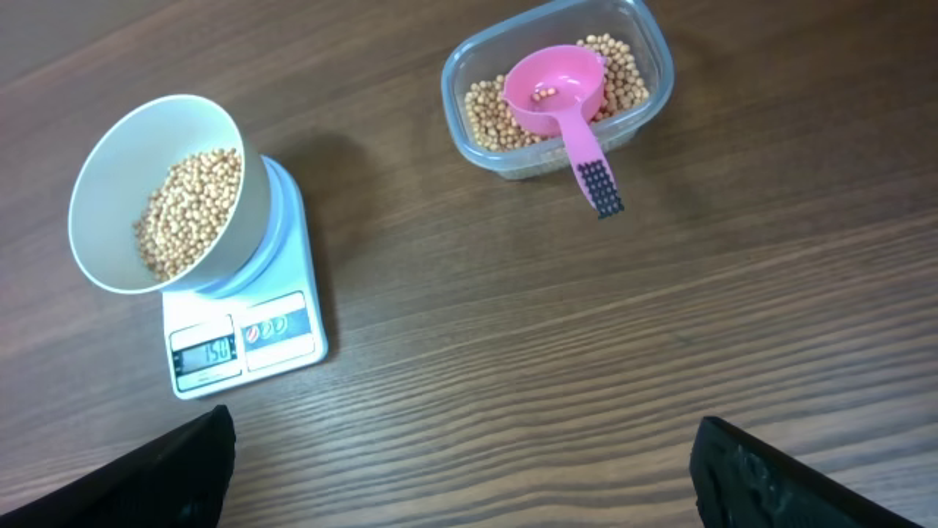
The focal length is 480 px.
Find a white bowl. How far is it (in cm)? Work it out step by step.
Position in the image: (181, 125)
Edge pixels: (70, 201), (269, 184)
Size in pixels = √((269 - 70)² + (201 - 184)²) = 200 px
Real size ≈ 16.7 cm
Depth = focal length × real size / size in pixels = 480 × 16.7 / 200 = 40.1 cm
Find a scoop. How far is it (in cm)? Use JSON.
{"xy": [562, 71], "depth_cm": 37.6}
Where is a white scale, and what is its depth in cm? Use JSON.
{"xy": [242, 324], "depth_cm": 41.5}
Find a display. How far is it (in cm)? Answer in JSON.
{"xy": [207, 354], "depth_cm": 41.9}
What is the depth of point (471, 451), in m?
0.361
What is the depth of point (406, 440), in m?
0.374
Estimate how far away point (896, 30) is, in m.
0.361
